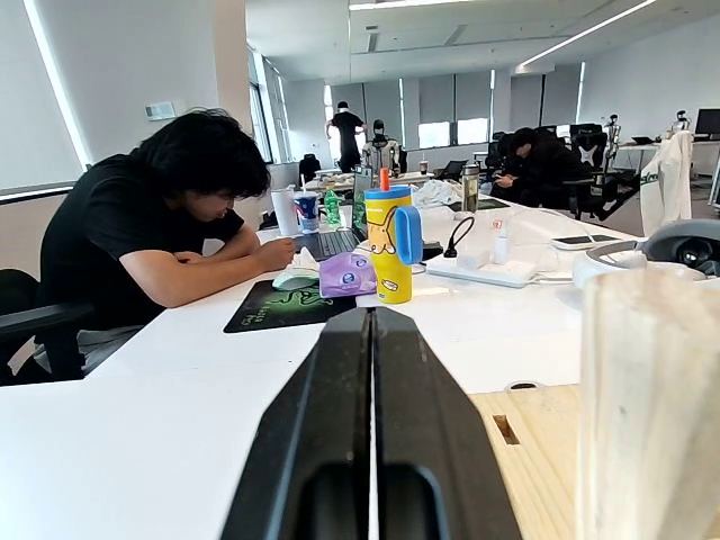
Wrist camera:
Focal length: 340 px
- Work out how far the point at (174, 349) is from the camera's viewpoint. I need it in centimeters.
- 55.5 centimeters
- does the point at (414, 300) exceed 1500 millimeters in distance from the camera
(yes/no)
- no
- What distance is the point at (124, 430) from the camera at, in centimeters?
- 38.1 centimeters
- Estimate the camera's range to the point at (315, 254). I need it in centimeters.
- 99.7 centimeters
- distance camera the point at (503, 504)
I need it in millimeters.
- 49 millimeters
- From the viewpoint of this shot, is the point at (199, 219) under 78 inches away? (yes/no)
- yes
